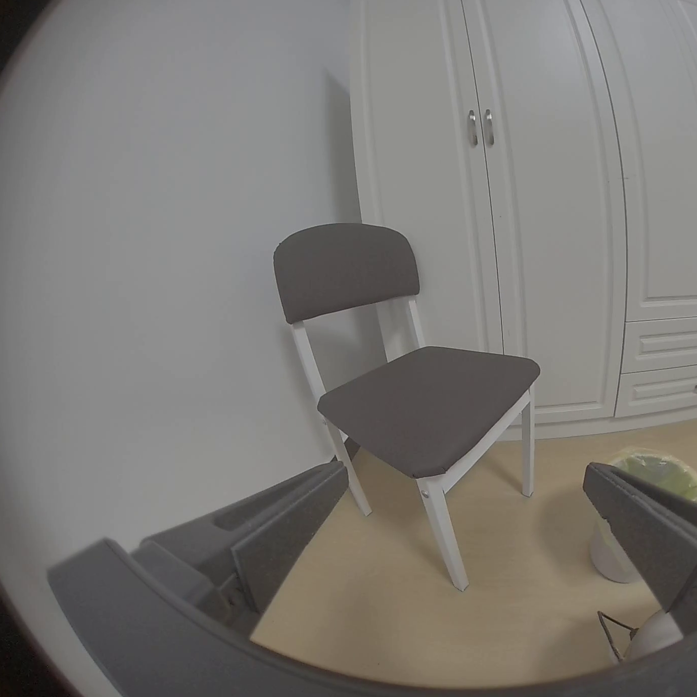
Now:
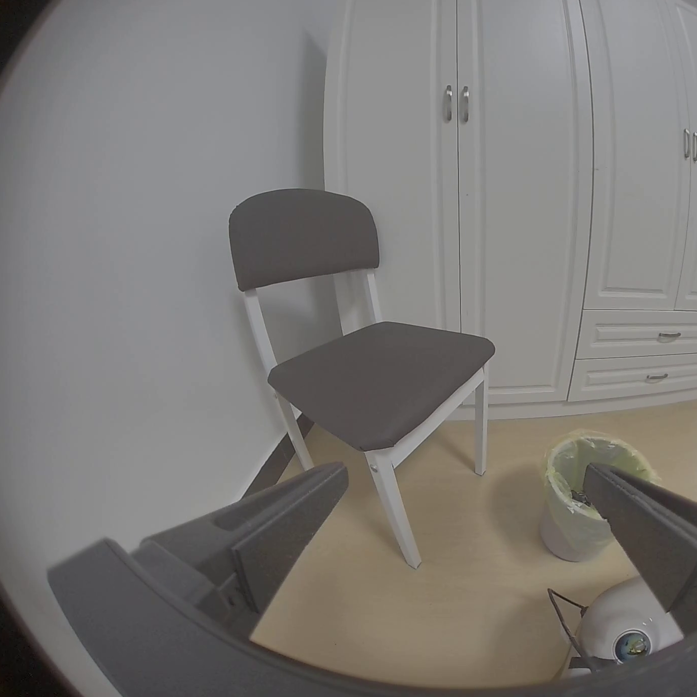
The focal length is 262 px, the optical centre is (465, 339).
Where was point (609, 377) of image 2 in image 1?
[657, 390]
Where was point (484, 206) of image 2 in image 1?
[518, 226]
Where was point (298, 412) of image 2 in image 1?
[345, 436]
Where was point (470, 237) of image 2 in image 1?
[507, 259]
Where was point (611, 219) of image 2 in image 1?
[646, 227]
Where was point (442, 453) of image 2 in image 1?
[490, 476]
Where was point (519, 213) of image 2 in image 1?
[554, 230]
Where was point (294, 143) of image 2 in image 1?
[328, 179]
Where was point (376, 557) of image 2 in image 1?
[423, 580]
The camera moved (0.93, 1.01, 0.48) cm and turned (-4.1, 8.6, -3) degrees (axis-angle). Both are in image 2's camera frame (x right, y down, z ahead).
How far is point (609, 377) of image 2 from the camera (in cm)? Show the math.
In image 1: (657, 390)
Lens distortion: too large to triangulate
Estimated depth ≈ 91.9 cm
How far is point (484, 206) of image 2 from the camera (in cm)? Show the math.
In image 1: (518, 226)
Lens distortion: too large to triangulate
Estimated depth ≈ 69.0 cm
